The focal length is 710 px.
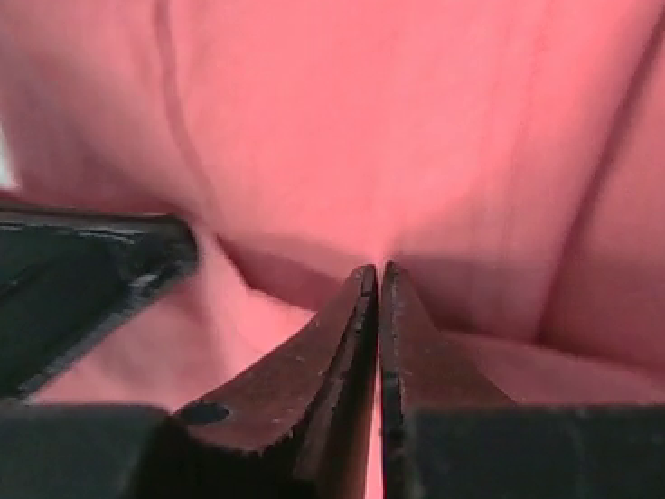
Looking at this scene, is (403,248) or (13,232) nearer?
(403,248)

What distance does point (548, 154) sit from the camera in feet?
0.394

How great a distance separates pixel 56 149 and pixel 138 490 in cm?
20.6

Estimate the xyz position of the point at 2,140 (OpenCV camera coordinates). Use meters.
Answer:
(-0.105, -0.035, 0.235)

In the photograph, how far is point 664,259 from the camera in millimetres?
118

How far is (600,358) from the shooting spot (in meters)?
0.132

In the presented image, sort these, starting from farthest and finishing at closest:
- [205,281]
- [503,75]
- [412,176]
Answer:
[205,281] → [412,176] → [503,75]

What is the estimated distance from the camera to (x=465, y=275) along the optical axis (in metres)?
0.140

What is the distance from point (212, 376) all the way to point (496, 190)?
0.120m

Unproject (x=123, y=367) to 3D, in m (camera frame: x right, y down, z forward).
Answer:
(-0.066, 0.037, 0.239)

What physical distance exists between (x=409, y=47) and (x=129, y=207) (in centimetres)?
11.0

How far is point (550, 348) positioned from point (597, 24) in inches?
2.52

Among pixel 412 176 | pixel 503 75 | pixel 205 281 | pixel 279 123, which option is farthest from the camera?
pixel 205 281

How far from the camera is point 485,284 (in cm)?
13.8

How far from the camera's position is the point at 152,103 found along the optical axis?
18.1 cm

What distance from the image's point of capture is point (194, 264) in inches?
7.64

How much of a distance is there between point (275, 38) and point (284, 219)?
0.043m

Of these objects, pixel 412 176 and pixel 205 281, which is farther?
pixel 205 281

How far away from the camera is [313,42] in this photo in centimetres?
15.1

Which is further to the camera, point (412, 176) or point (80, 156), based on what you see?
point (80, 156)

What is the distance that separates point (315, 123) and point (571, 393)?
0.078 meters

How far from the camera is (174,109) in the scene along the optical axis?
0.179 meters

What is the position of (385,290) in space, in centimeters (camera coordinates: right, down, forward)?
(1.0, 0.7, 13.0)
